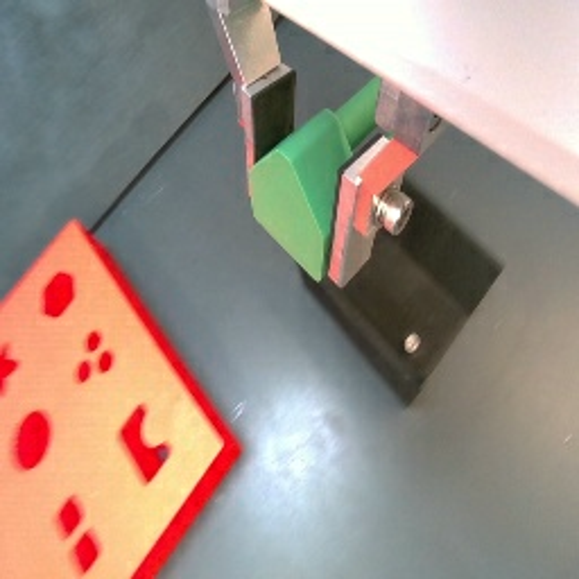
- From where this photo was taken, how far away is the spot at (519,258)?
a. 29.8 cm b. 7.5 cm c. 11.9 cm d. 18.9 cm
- a
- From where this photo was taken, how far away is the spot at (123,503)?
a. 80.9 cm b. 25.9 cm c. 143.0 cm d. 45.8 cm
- b
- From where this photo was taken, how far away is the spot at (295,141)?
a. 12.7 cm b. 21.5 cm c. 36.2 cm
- a
